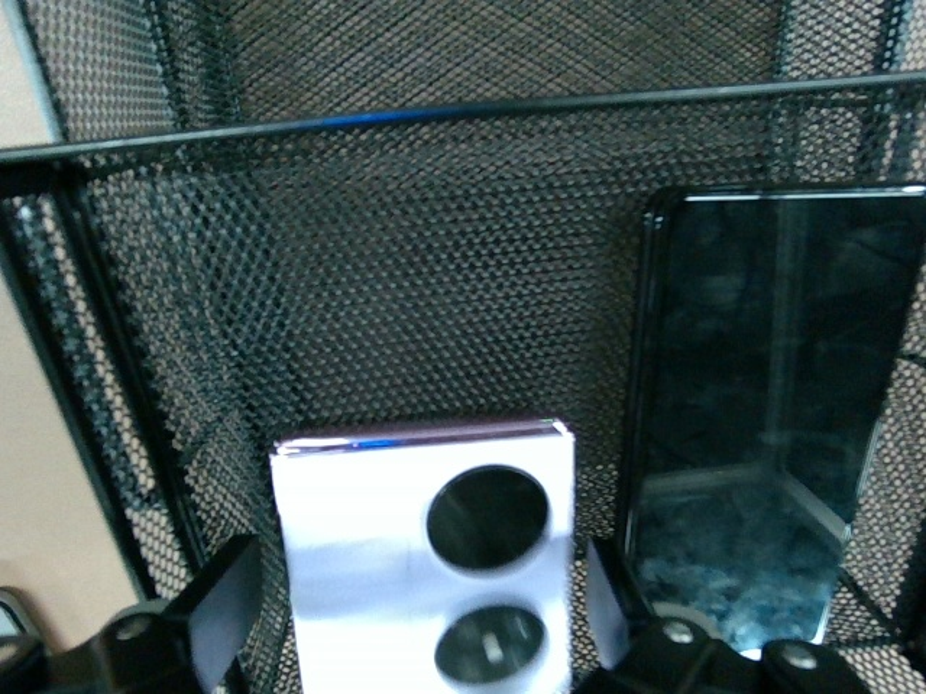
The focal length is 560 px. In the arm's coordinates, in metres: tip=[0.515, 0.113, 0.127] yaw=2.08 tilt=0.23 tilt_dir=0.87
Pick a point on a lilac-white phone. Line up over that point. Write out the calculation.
Lilac-white phone: at (423, 555)
Spot straight below the gripper: (429, 552)
Gap right in the image ≈ -0.002 m
Gap up in the image ≈ 0.005 m
Image right, in the arm's axes = (cos(yaw), sin(yaw)) = (cos(2.08), sin(2.08)) = (-0.487, 0.873)
Image up, in the arm's axes = (-sin(yaw), cos(yaw)) = (-0.873, -0.487)
Move = gap right · image right + gap up · image up = -0.002 · (-0.487, 0.873) + 0.005 · (-0.873, -0.487) = (-0.003, -0.004) m
Goal = tip + move = (0.515, 0.113) + (-0.003, -0.004) = (0.512, 0.109) m
Distance to move = √((-0.003)² + (-0.004)²) = 0.005 m
Already lined up (within 0.02 m)? 0.005 < 0.02, so yes
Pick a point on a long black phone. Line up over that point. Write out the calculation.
Long black phone: at (767, 420)
Spot straight below the gripper: (429, 552)
Gap right in the image ≈ 0.092 m
Gap up in the image ≈ 0.041 m
Image right, in the arm's axes = (cos(yaw), sin(yaw)) = (cos(2.08), sin(2.08)) = (-0.487, 0.873)
Image up, in the arm's axes = (-sin(yaw), cos(yaw)) = (-0.873, -0.487)
Move = gap right · image right + gap up · image up = 0.092 · (-0.487, 0.873) + 0.041 · (-0.873, -0.487) = (-0.081, 0.060) m
Goal = tip + move = (0.515, 0.113) + (-0.081, 0.060) = (0.434, 0.173) m
Distance to move = √((-0.081)² + 0.060²) = 0.101 m
Already lined up (within 0.02 m)? 0.101 ≥ 0.02, so no
